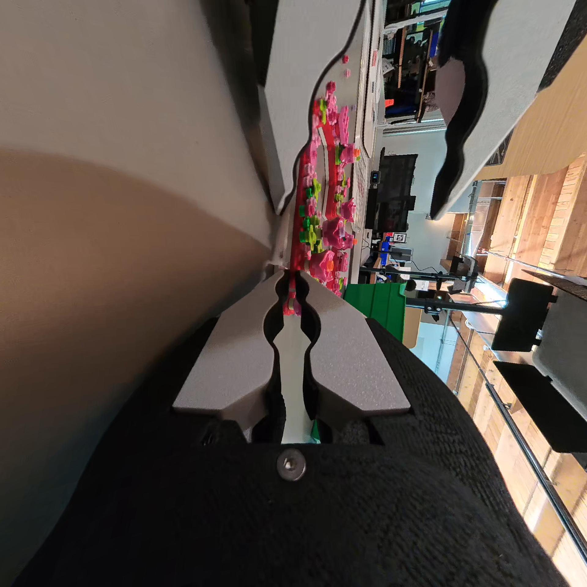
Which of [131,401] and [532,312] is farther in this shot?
[532,312]

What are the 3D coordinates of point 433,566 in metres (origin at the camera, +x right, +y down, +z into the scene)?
(0.022, 0.042, 0.038)

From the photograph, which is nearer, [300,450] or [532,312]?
[300,450]

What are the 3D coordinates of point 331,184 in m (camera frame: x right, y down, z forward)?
(0.038, -0.108, 0.243)

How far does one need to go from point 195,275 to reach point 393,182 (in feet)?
9.650

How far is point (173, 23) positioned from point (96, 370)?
10.2cm

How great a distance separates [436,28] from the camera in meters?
3.635

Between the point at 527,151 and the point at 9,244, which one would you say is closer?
the point at 9,244

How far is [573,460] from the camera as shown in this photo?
9.846ft

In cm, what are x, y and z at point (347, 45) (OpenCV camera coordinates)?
(1.8, -8.5, 8.4)

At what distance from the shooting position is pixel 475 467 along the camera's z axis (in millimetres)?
53

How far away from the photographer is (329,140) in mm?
220

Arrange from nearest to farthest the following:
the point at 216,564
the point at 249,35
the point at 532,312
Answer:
1. the point at 216,564
2. the point at 249,35
3. the point at 532,312

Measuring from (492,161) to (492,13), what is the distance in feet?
1.699

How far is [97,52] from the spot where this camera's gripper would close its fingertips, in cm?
11.4

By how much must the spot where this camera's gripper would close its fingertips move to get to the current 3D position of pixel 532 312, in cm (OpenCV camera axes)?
(51.2, 5.5, 37.4)

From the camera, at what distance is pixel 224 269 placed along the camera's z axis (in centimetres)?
11.1

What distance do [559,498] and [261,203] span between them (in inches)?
189.09

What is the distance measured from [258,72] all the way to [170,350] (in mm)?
105

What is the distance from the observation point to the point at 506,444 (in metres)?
4.380

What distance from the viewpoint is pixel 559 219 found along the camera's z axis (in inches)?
161.93

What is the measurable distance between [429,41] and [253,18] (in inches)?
208.82

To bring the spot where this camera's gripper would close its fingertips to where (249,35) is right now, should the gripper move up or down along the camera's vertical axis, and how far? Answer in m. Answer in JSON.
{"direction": "up", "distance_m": 0.098}

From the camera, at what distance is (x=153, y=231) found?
76 millimetres

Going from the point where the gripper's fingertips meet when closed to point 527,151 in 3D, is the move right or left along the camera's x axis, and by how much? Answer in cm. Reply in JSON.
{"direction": "right", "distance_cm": 42.5}

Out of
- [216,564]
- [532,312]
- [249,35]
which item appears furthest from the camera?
[532,312]

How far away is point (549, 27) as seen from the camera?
79 millimetres
